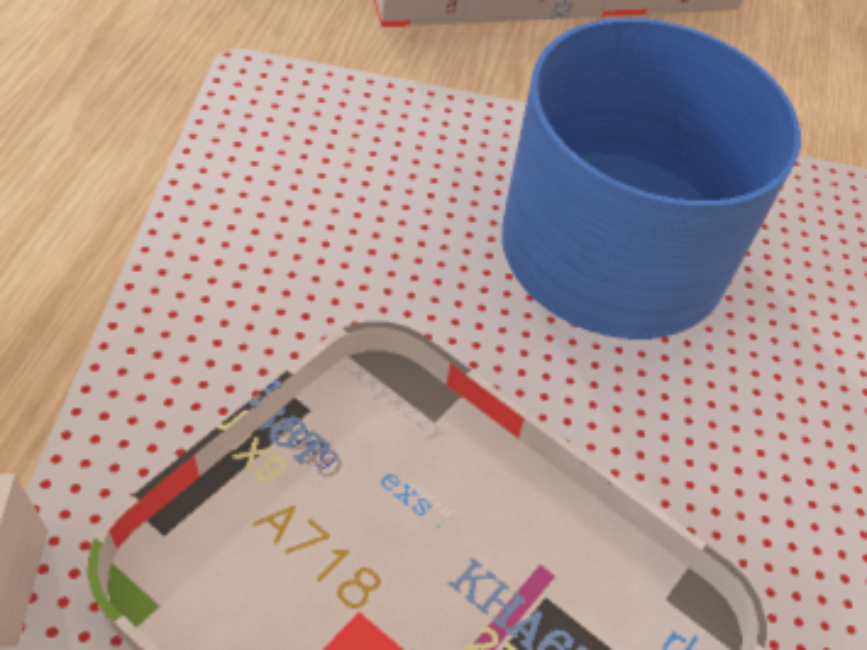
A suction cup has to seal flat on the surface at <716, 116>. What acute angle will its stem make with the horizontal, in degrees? 0°
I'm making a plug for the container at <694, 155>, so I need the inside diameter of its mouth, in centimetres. 8.3 centimeters
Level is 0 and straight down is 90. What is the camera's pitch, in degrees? 52°
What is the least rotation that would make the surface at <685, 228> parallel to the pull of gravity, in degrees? 0°
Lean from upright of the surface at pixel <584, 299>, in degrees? 0°
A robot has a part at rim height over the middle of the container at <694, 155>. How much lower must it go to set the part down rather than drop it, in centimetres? 5.7 centimeters
